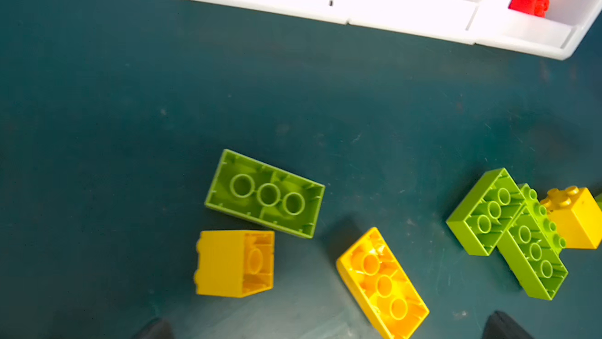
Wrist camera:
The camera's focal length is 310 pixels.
Input: If the robot finishes with the green brick at (255,191) and moves on to the small yellow lego at (572,207), is its sideways motion in the image to the left or right?
Output: right
Input: If a wiper moved leftward across the whole photo, which would it pass later, the small yellow lego at (572,207) or the green brick at (255,191)?
Output: the green brick
